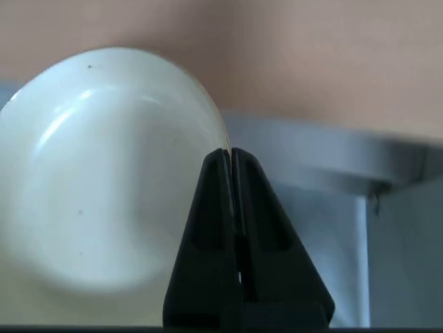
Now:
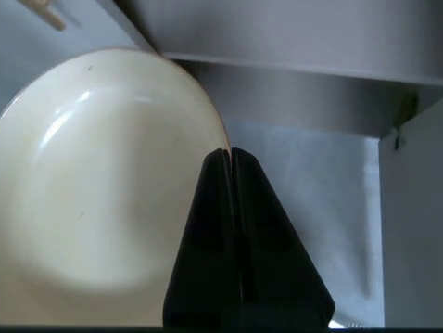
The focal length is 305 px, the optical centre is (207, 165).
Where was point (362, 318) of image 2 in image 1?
out of view
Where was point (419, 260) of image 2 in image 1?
[390, 306]
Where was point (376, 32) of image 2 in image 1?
[352, 143]
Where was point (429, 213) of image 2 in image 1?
[396, 271]
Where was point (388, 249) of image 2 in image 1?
[371, 292]
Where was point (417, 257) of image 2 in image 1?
[389, 303]
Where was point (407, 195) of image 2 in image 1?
[382, 252]
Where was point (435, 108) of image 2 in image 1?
[398, 193]
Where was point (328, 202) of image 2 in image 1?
[324, 247]
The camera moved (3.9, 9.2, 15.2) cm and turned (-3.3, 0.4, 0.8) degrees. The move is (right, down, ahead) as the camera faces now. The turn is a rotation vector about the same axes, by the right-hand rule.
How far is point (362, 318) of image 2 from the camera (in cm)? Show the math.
Same point in image 1: out of view, so can't triangulate
Estimated depth ≈ 70.4 cm
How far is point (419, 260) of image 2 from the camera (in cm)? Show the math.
Same point in image 1: (390, 306)
Lens distortion: small
Corrected for the turn = (390, 306) rotated by (3.3, -0.4, -0.8) degrees = (385, 282)
Parallax in x = 385 − 419 = -34 px
Pixels from centre = 385 − 207 = 178 px
Depth = (focal length × move right − pixels from centre × move ahead) ÷ parallax = (305 × 3.9 − 178 × 15.2) ÷ (-34) = (1189.5 − 2705.6) ÷ (-34) = -1516.1 ÷ (-34) = 44.6 cm
